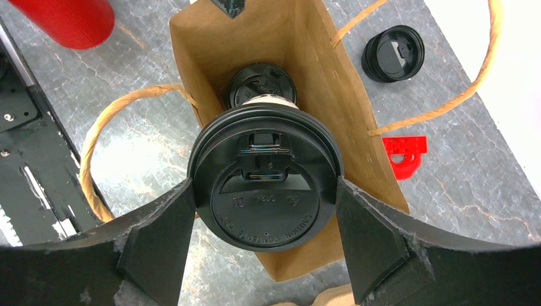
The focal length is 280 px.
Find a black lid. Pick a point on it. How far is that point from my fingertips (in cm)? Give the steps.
Where the fingertips would meet: pixel (266, 185), depth ≈ 15.0 cm
Black lid: pixel (393, 54), depth ≈ 48.2 cm
Forward = object depth − fingertip depth = 48.2 − 15.0 = 33.2 cm
Right of the fingertips ≈ 22.0 cm
Down from the fingertips ≈ -19.2 cm
Distance = √(forward² + right² + down²) = √(33.2² + 22.0² + (-19.2)²) = 44.2 cm
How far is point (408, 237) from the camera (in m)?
0.073
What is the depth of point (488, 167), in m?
0.545
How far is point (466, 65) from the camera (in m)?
0.561
